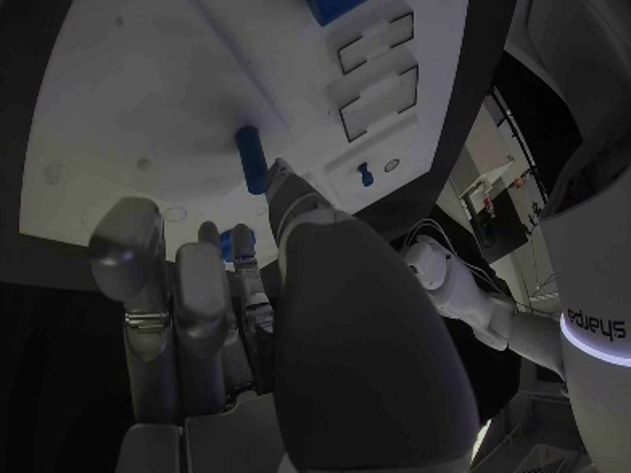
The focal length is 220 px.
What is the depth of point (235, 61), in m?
0.09
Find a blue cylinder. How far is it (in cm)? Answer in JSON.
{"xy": [253, 163], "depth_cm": 12.7}
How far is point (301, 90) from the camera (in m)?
0.14
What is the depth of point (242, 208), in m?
0.23
